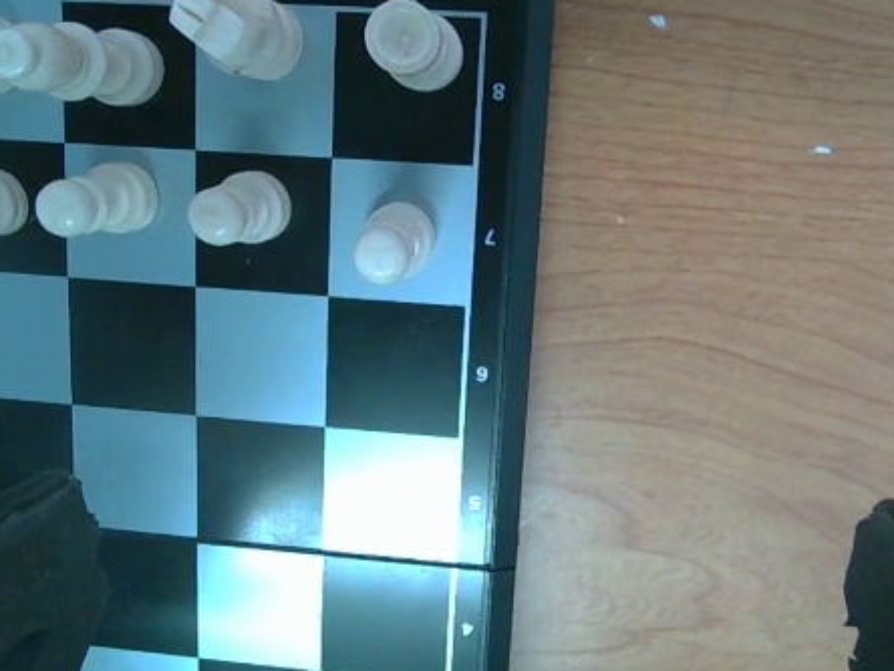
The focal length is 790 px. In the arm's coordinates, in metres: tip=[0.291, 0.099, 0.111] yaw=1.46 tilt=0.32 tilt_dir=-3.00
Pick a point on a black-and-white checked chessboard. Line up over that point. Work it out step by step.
Black-and-white checked chessboard: at (288, 432)
Where the gripper would land: (513, 350)
Offset right in the picture: about -0.053 m
Offset up in the picture: about -0.021 m
Picture right, in the arm's axes = (cos(yaw), sin(yaw)) = (cos(1.46), sin(1.46)) = (0.111, 0.994)
Picture up, in the arm's axes = (-sin(yaw), cos(yaw)) = (-0.994, 0.111)
Move = offset right * picture right + offset up * picture up = -0.053 * (0.111, 0.994) + (-0.021) * (-0.994, 0.111) = (0.015, -0.055) m
New position = tip + move = (0.291, 0.099) + (0.015, -0.055) = (0.306, 0.044) m
Distance to move = sqrt(0.015^2 + (-0.055)^2) = 0.057 m
Lined up to begin with (within 0.02 m)? 0.057 >= 0.02, so no
